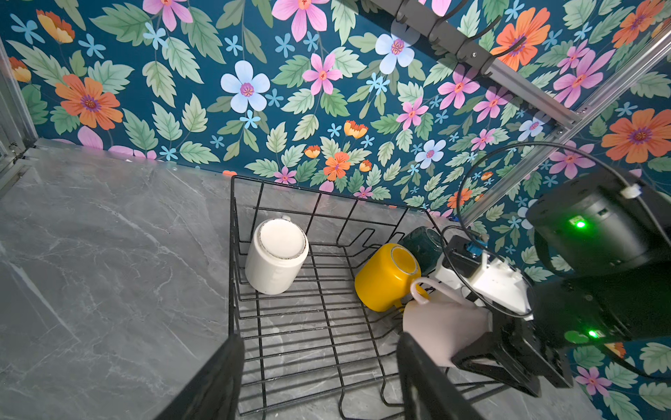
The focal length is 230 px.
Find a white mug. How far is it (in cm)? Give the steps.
Location: (280, 245)
Edges: (251, 242), (300, 267)
Span in pixels = sqrt((300 - 251)^2 + (267 - 242)^2) = 55 px
Physical span: about 7.6 cm
Depth = focal length * physical span / span in pixels = 230 * 7.6 / 55 = 31.8 cm
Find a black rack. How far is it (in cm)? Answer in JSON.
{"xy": [320, 346], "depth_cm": 36.4}
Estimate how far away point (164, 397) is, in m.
0.260
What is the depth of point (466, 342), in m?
0.275
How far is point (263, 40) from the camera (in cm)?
40.0
